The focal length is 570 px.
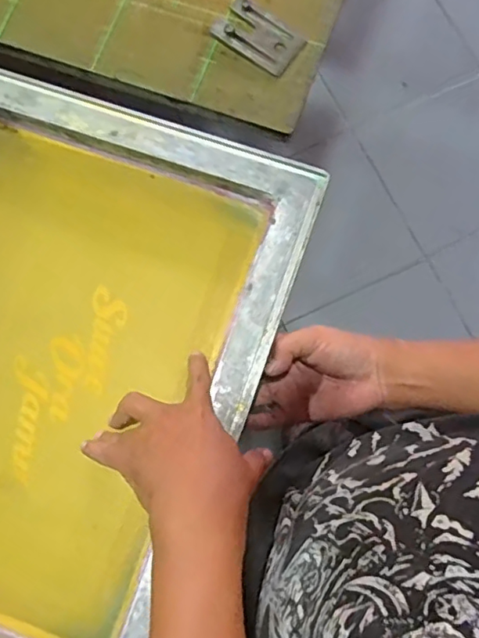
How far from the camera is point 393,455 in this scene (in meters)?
0.373

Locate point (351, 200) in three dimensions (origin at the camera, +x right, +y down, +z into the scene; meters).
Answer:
(0.297, -0.316, 1.564)

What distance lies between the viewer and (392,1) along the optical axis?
64.49 inches

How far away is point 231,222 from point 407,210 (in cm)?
115.7

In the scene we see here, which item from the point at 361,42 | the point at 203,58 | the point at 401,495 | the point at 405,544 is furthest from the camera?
the point at 361,42

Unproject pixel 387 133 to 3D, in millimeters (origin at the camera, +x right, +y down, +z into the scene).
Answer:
(398, -506, 1599)

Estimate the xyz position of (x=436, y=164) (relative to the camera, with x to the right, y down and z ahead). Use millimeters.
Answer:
(524, -415, 1579)

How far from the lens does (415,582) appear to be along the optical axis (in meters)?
0.269

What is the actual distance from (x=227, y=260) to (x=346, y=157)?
1.186 metres

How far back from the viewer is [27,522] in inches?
17.43

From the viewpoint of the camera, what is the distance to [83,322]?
479mm

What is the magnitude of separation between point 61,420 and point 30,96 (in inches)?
11.30

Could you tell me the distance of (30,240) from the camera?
0.490 meters

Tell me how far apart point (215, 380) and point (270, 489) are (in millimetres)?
151

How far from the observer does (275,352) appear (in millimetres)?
460

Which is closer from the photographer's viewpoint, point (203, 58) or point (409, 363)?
point (409, 363)

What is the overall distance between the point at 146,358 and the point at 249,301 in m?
0.099

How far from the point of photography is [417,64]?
162.6 centimetres

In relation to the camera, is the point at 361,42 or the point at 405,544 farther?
the point at 361,42

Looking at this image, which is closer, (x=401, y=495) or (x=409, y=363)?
(x=401, y=495)

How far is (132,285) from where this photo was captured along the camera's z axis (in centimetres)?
48.7

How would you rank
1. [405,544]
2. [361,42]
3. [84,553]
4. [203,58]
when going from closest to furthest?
1. [405,544]
2. [84,553]
3. [203,58]
4. [361,42]

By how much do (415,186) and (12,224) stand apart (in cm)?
129.2
